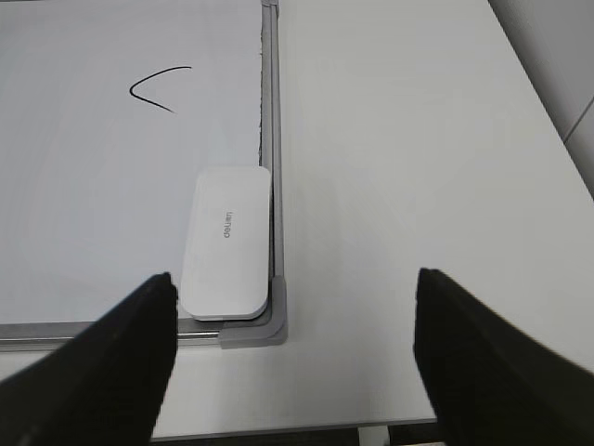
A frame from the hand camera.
Query: need to line the fingers up with the blackboard @ (92, 187), which way, left or right? Answer in a sentence.
Result: Compared with the jaws, the blackboard @ (92, 187) is off to the left.
Query: How far ahead, along the approach direction, is the grey corner cap @ (264, 321) from the gripper fingers? Answer in a sentence.
Result: The approach depth from the fingertips to the grey corner cap @ (264, 321) is about 15.5 cm.
Query: How far do I shift left or right to line up with the grey corner cap @ (264, 321)? Answer in a sentence.
Result: The lateral shift required before the jaws line up with the grey corner cap @ (264, 321) is 1.9 cm to the left.
Query: In the camera on the hand, the grey corner cap @ (264, 321) is how much up or down from the gripper center line? Answer in a sentence.
Result: On the wrist cam picture, the grey corner cap @ (264, 321) is away from where the fingers aim, vertically, by 13.0 cm down.
